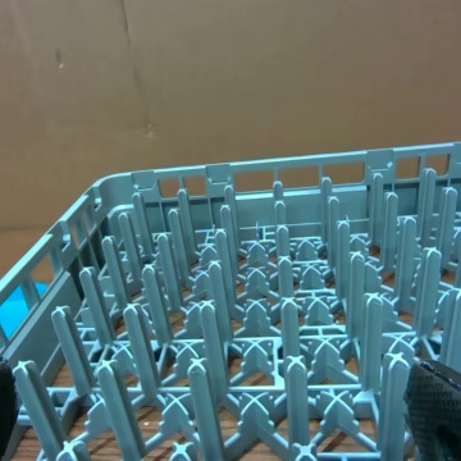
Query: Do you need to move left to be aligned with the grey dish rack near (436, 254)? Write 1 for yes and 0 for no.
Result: 0
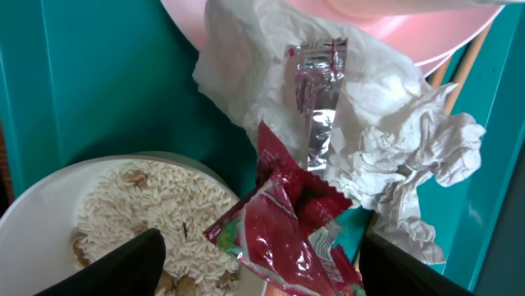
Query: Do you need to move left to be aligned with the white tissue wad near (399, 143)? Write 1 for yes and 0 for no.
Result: 0
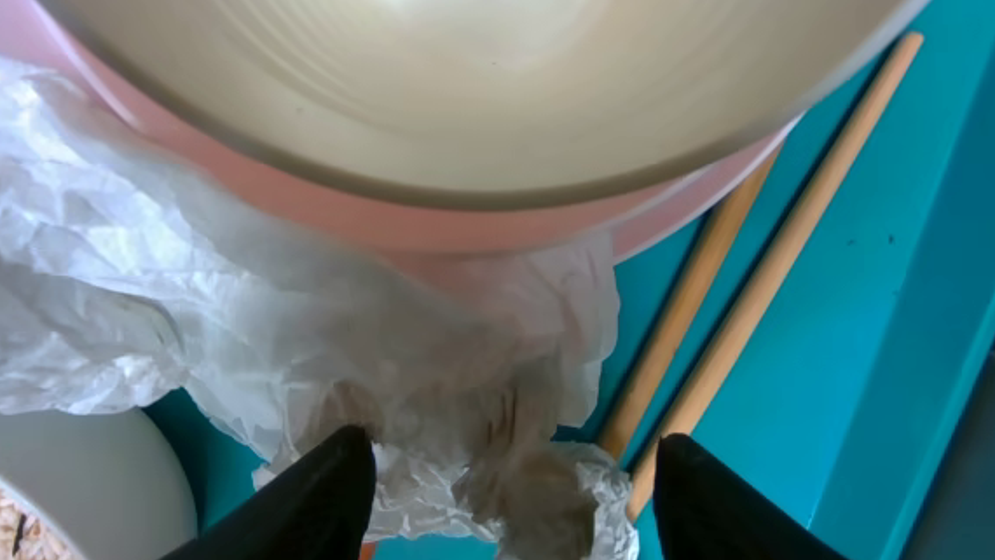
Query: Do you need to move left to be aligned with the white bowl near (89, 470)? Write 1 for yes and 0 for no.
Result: 1
